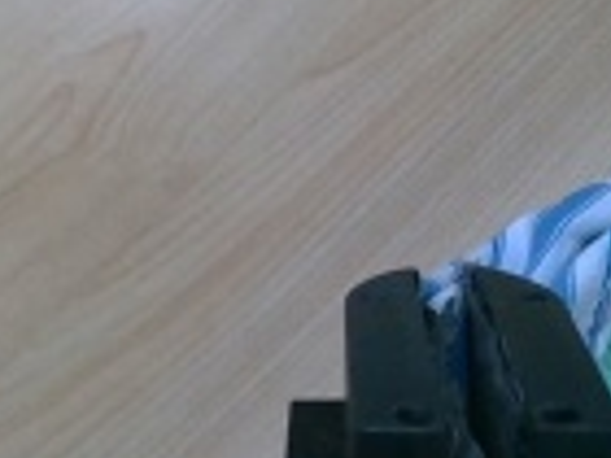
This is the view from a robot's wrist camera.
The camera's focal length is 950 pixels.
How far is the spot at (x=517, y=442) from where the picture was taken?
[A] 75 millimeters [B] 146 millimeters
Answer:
[A] 75 millimeters
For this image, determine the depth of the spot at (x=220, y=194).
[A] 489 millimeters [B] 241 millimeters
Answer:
[B] 241 millimeters
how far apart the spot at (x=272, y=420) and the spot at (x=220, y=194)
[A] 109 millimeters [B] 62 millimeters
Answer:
[B] 62 millimeters
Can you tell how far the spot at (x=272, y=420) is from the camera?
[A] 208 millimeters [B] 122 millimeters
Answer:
[A] 208 millimeters
